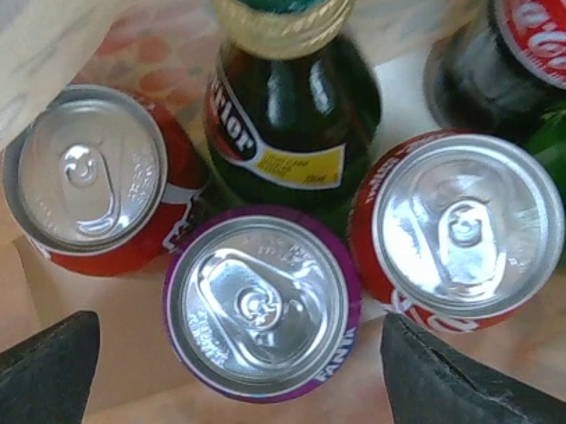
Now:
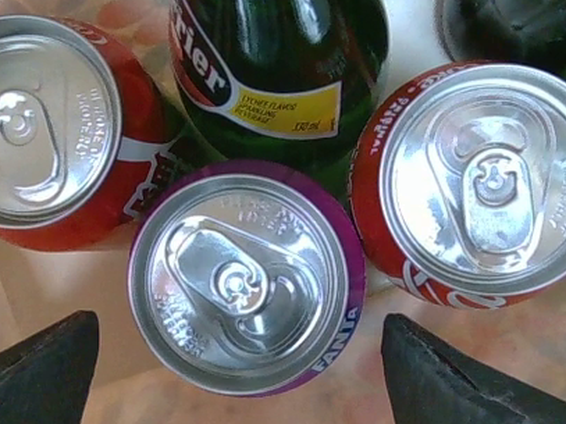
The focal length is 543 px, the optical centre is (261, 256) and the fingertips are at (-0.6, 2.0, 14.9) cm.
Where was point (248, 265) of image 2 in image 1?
[266, 290]
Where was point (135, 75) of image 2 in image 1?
[176, 133]
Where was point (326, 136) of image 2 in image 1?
[330, 187]
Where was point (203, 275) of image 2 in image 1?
[229, 297]
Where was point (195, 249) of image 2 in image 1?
[222, 275]
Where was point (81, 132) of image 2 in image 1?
[133, 179]
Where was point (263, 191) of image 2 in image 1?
[279, 229]
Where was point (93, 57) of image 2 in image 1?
[146, 119]
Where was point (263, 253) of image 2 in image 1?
[278, 280]
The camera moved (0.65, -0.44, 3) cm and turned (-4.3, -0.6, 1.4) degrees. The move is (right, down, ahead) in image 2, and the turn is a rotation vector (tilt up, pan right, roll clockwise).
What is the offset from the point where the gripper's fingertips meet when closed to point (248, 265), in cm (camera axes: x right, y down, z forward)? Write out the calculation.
In image 1: (266, 290)
Lens distortion: small
With the camera's turn undone = (266, 290) rotated by (4.3, 0.6, -1.4) degrees = (272, 249)
Parallax in x = 272 - 248 = 24 px
Pixels from centre = 272 - 261 = 11 px
Depth = (focal length * move right - pixels from centre * move ahead) / parallax = (543 * 0.65 - 11 * 3) / 24 = (352.95 - 33) / 24 = 319.95 / 24 = 13.3 cm
Right of the camera = (x - centre x) * depth / focal length = (248 - 261) * 13.3 / 543 = -0.3 cm
Down from the camera = (y - centre y) * depth / focal length = (265 - 256) * 13.3 / 543 = 0.2 cm
From the fingertips = (right, down, depth) - fingertips = (-0.3, 0.2, 13.3) - (-0.6, 2.0, 14.9) = (0.3, -1.8, -1.6) cm
Between the fingers? no
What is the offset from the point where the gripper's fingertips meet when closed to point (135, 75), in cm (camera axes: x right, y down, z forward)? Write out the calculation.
In image 1: (176, 133)
Lens distortion: small
With the camera's turn undone = (176, 133) rotated by (4.3, 0.6, -1.4) degrees = (177, 92)
Parallax in x = 177 - 135 = 42 px
Pixels from centre = 177 - 261 = -84 px
Depth = (focal length * move right - pixels from centre * move ahead) / parallax = (543 * 0.65 - (-84) * 3) / 42 = (352.95 - (-252)) / 42 = 604.95 / 42 = 14.4 cm
Right of the camera = (x - centre x) * depth / focal length = (135 - 261) * 14.4 / 543 = -3.3 cm
Down from the camera = (y - centre y) * depth / focal length = (75 - 256) * 14.4 / 543 = -4.8 cm
From the fingertips = (right, down, depth) - fingertips = (-3.3, -4.8, 14.4) - (-0.6, 2.0, 14.9) = (-2.7, -6.8, -0.5) cm
Between the fingers? no
